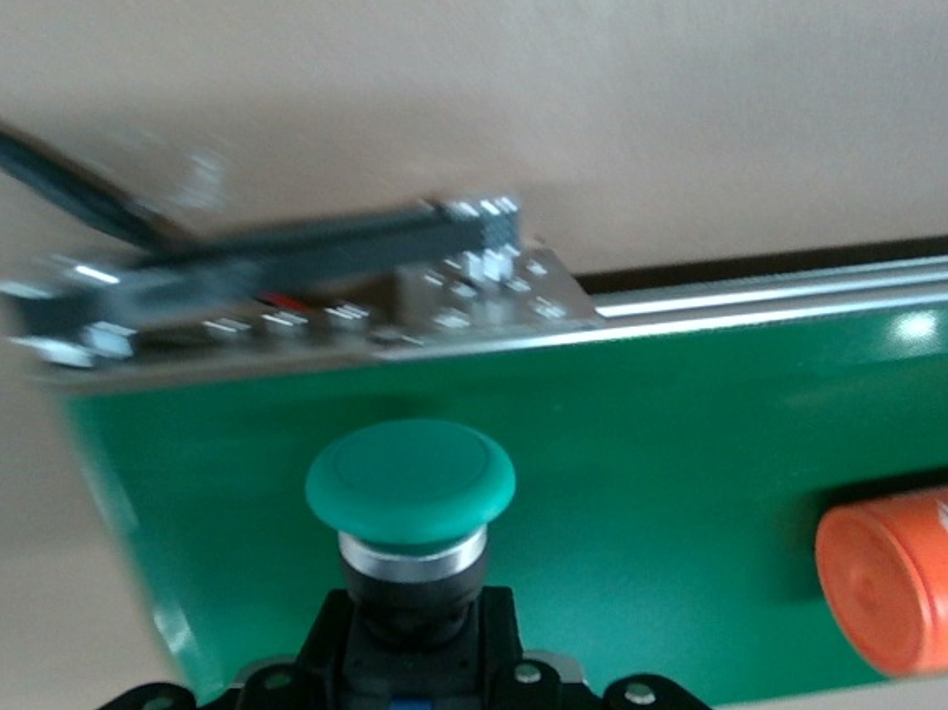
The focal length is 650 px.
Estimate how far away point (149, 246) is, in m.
0.200
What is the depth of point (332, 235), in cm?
16.3
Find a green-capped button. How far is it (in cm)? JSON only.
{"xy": [419, 481], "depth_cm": 12.3}
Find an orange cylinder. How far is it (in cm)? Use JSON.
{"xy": [903, 561], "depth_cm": 16.7}
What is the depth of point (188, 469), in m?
0.163
